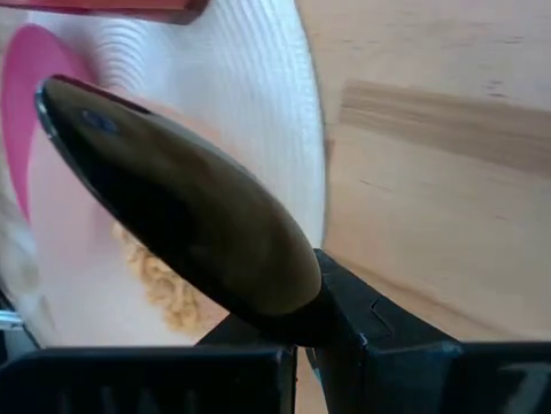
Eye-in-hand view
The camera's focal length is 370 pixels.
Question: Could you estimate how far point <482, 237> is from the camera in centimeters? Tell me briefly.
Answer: Point <482, 237> sits about 13.0 cm away.

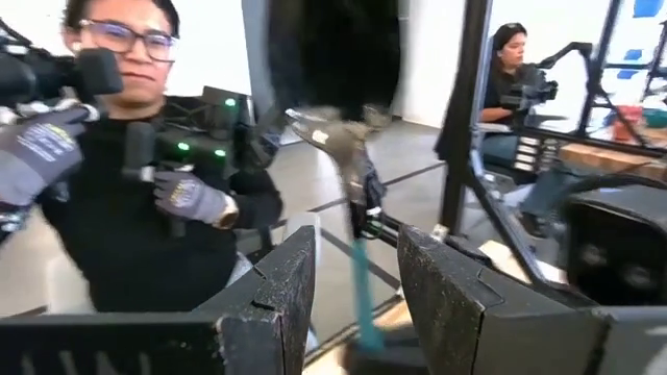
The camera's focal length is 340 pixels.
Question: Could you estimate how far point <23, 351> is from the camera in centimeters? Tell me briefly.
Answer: Point <23, 351> sits about 3.4 cm away.

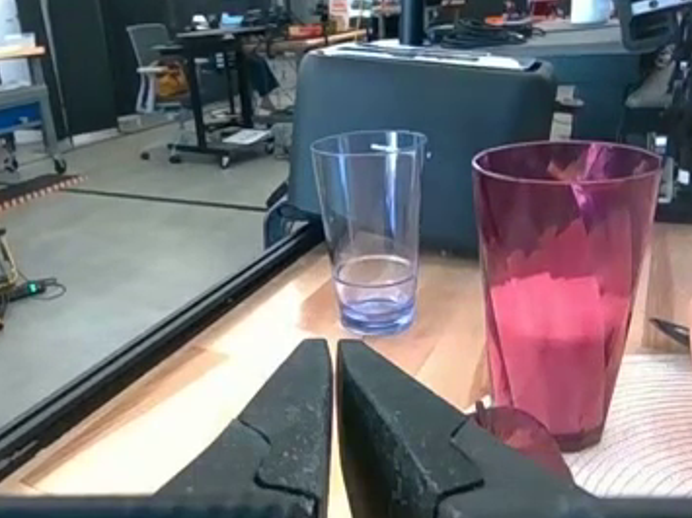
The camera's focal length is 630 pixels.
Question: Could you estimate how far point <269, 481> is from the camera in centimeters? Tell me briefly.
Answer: Point <269, 481> sits about 6.0 cm away.

